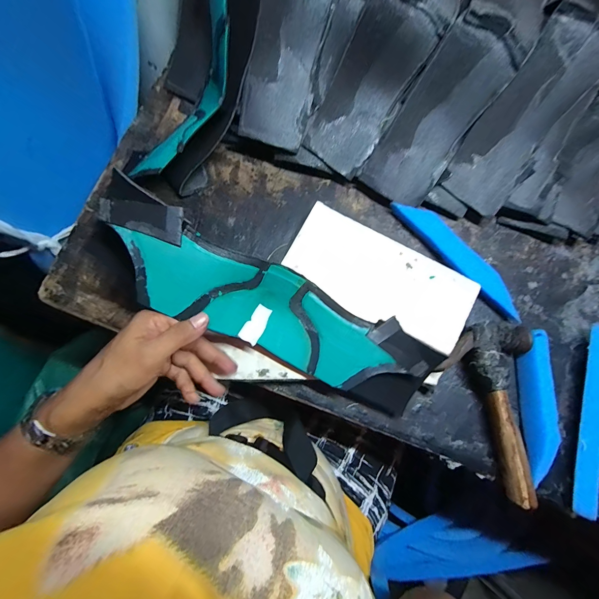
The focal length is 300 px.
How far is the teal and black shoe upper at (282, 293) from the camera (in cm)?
30.7
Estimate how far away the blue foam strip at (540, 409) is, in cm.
33.2
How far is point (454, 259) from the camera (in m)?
0.363
